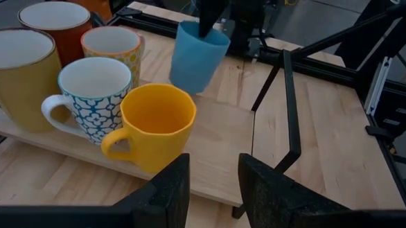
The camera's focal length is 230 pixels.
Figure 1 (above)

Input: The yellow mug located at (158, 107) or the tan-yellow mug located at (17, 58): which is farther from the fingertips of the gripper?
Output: tan-yellow mug
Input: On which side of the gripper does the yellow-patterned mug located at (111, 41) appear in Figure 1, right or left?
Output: left
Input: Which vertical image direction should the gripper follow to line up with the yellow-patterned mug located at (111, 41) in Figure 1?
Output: up
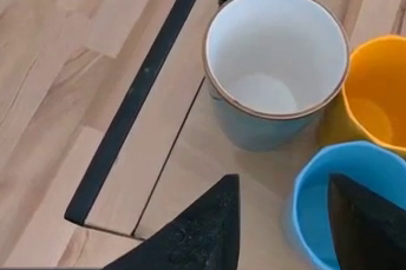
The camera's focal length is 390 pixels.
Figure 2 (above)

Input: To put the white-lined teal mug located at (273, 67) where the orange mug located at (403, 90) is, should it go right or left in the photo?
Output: right
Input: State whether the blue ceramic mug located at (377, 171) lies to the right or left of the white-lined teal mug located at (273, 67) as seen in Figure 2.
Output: right
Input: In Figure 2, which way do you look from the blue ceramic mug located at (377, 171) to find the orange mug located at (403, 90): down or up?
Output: up
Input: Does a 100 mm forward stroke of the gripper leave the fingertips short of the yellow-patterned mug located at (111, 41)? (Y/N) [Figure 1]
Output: Y.
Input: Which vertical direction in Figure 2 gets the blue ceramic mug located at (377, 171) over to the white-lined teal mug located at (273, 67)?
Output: up
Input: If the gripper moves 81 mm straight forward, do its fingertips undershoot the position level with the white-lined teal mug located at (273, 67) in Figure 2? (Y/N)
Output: Y.
